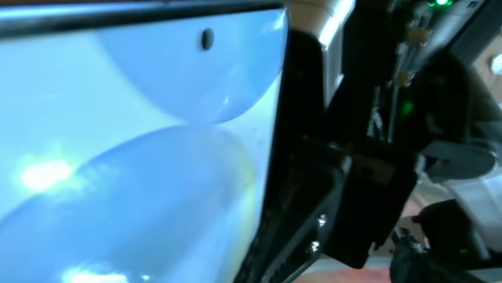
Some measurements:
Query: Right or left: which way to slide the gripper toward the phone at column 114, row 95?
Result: left
